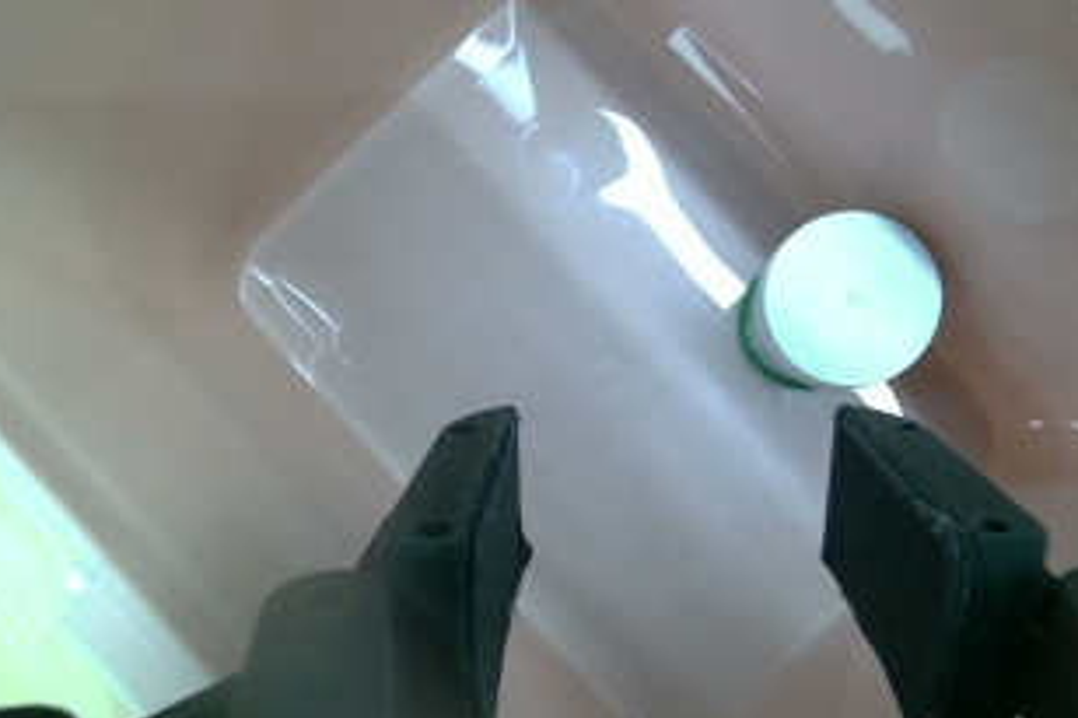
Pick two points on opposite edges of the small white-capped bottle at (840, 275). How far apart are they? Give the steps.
Actual span ≈ 3.9 cm
Endpoints: (840, 211), (840, 387)
Span in the image = 387 − 211 = 176 px
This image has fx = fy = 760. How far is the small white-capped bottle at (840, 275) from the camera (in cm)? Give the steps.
Distance = focal length × actual span / span in the image = 760 × 3.9 / 176 = 16.8 cm
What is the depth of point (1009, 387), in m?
0.213
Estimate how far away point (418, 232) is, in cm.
23.1
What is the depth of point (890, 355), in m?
0.171
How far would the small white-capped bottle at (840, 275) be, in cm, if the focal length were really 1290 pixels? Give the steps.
Distance = focal length × actual span / span in the image = 1290 × 3.9 / 176 = 28.6 cm
